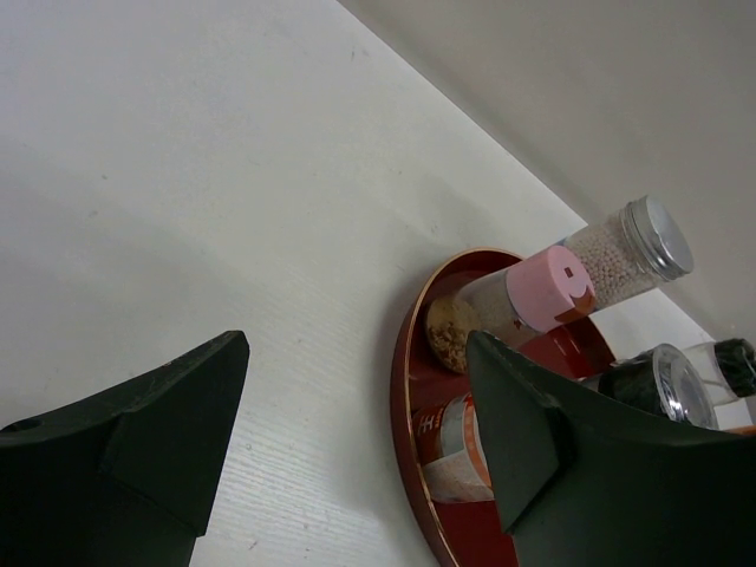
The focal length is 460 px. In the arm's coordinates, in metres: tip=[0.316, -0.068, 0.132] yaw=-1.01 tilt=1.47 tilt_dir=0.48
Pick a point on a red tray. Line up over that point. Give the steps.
Red tray: pixel (463, 534)
Where the gripper would land: (214, 426)
Gap right in the image ~ 0.168 m
Gap up in the image ~ -0.043 m
Image right, in the arm's axes = (cos(yaw), sin(yaw)) = (cos(-1.01), sin(-1.01)) = (0.532, -0.847)
Image up, in the arm's axes = (-sin(yaw), cos(yaw)) = (0.847, 0.532)
Move = gap right * image right + gap up * image up = 0.168 * (0.532, -0.847) + (-0.043) * (0.847, 0.532) = (0.053, -0.165) m
Goal = tip + move = (0.316, -0.068) + (0.053, -0.165) = (0.369, -0.233) m
Length of the move = sqrt(0.053**2 + (-0.165)**2) = 0.173 m
Lined up to begin with (within 0.02 m)? 0.173 >= 0.02, so no
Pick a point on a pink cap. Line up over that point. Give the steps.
Pink cap: pixel (549, 286)
Where the gripper would land: (214, 426)
Gap right in the image ~ 0.145 m
Gap up in the image ~ 0.080 m
Image right, in the arm's axes = (cos(yaw), sin(yaw)) = (cos(-1.01), sin(-1.01)) = (0.532, -0.847)
Image up, in the arm's axes = (-sin(yaw), cos(yaw)) = (0.847, 0.532)
Move = gap right * image right + gap up * image up = 0.145 * (0.532, -0.847) + 0.080 * (0.847, 0.532) = (0.145, -0.080) m
Goal = tip + move = (0.316, -0.068) + (0.145, -0.080) = (0.461, -0.148) m
Length of the move = sqrt(0.145**2 + (-0.080)**2) = 0.166 m
Lined up to begin with (within 0.02 m)? 0.166 >= 0.02, so no
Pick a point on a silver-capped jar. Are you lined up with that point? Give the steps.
Silver-capped jar: pixel (633, 253)
Where the gripper would land: (214, 426)
Gap right in the image ~ 0.198 m
Gap up in the image ~ 0.109 m
Image right, in the arm's axes = (cos(yaw), sin(yaw)) = (cos(-1.01), sin(-1.01)) = (0.532, -0.847)
Image up, in the arm's axes = (-sin(yaw), cos(yaw)) = (0.847, 0.532)
Move = gap right * image right + gap up * image up = 0.198 * (0.532, -0.847) + 0.109 * (0.847, 0.532) = (0.198, -0.110) m
Goal = tip + move = (0.316, -0.068) + (0.198, -0.110) = (0.514, -0.178) m
Length of the move = sqrt(0.198**2 + (-0.110)**2) = 0.227 m
Lined up (within 0.02 m)? 0.227 >= 0.02, so no
